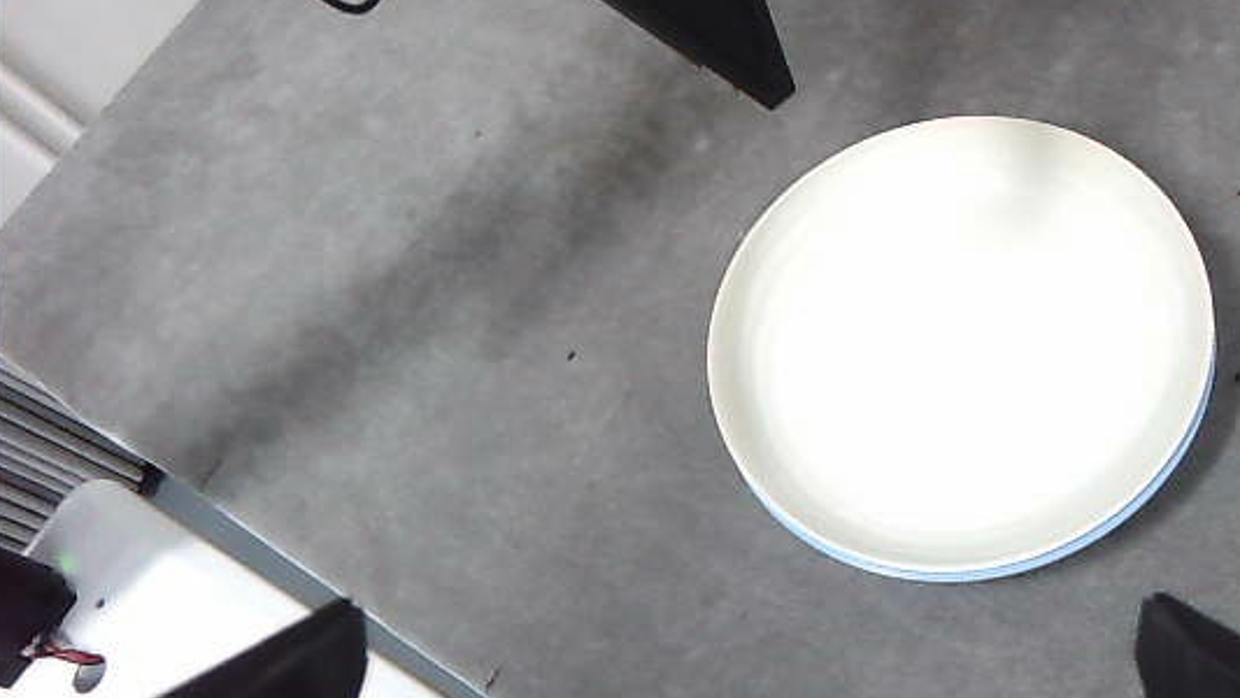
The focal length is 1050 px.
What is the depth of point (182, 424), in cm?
58.5
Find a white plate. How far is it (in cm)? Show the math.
Position in the image: (961, 333)
Endpoints: (708, 349), (1213, 349)
Size in pixels = 1213 - 708 = 505 px
Real size ~ 20.6 cm
Distance from the camera = focal length * real size / size in pixels = 1050 * 20.6 / 505 = 42.8 cm
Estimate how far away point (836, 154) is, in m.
0.496
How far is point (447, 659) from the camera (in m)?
0.465
